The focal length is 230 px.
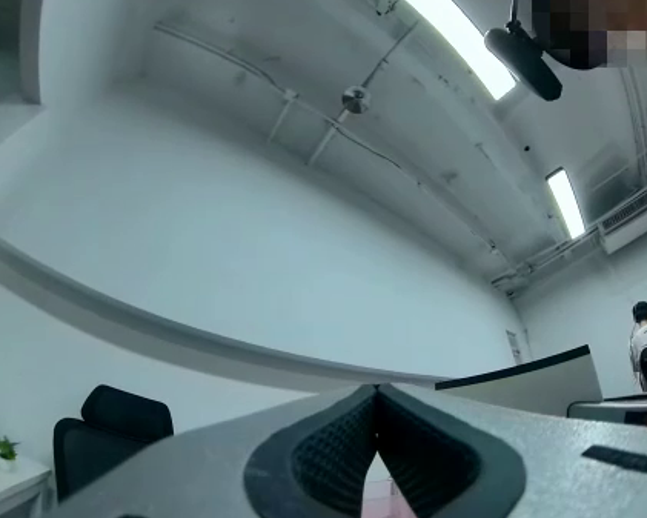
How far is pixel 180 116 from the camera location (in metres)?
1.538

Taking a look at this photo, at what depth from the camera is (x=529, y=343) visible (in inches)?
111.20

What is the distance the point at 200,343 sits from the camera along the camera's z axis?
3.469 ft

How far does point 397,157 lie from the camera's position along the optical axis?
206.2 cm

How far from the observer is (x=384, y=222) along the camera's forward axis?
2241mm

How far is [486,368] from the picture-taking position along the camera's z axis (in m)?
1.883

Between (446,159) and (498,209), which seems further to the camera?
(498,209)

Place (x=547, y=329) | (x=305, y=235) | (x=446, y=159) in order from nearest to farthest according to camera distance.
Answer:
(x=305, y=235), (x=446, y=159), (x=547, y=329)

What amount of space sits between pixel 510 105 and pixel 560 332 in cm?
354.9

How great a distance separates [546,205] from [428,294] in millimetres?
1969

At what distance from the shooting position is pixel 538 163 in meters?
1.850

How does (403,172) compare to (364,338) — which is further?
(403,172)

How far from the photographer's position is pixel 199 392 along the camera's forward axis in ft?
3.060

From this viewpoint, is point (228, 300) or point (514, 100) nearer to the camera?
point (228, 300)

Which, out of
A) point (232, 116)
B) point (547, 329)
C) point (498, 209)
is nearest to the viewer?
point (232, 116)

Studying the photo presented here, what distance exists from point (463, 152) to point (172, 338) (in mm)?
2750

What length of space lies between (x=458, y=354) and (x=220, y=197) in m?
2.266

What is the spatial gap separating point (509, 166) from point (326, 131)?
6.200ft

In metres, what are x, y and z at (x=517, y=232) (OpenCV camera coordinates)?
(2.719, -0.414, 2.579)

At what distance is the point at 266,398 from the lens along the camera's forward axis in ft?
3.469

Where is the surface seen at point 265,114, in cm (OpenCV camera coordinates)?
(-51.8, -119.3, 179.1)

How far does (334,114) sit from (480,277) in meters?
2.944

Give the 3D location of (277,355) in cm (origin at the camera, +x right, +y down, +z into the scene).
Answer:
(-25.4, 50.5, 117.5)
